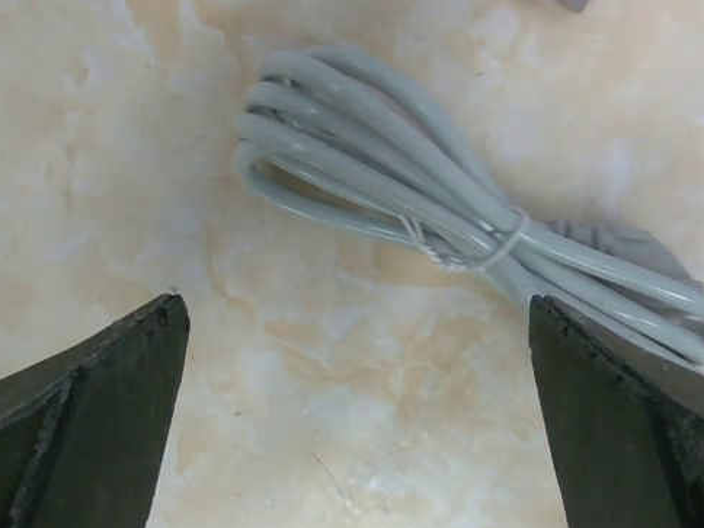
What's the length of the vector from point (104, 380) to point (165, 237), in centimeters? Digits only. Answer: 10.7
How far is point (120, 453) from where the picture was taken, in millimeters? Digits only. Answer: 110
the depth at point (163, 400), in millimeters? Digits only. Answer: 134
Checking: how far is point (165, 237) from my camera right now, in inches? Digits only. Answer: 8.0
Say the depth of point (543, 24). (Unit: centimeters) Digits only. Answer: 21.1
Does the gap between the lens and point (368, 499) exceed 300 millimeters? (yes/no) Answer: no
